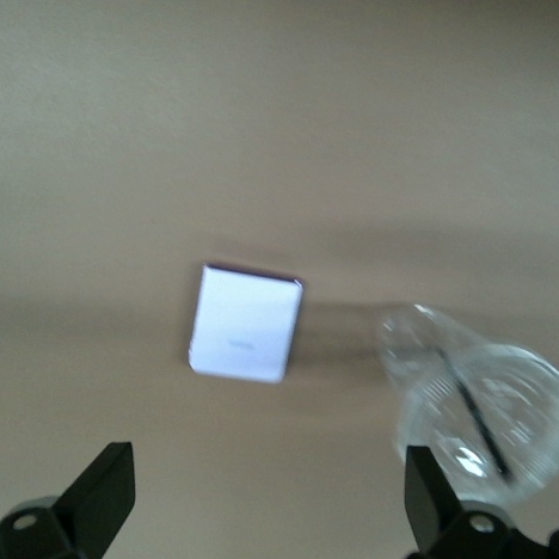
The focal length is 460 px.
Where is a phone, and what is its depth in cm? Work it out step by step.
Pixel: (245, 325)
Endpoints: (235, 378), (253, 273)
Size in pixels = √((253 - 235)² + (378 - 273)²) = 107 px
Real size ≈ 8.8 cm
Distance = focal length · real size / size in pixels = 460 · 8.8 / 107 = 37.8 cm
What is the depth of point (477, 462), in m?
0.269
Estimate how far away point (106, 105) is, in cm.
32.7
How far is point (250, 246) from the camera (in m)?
0.362
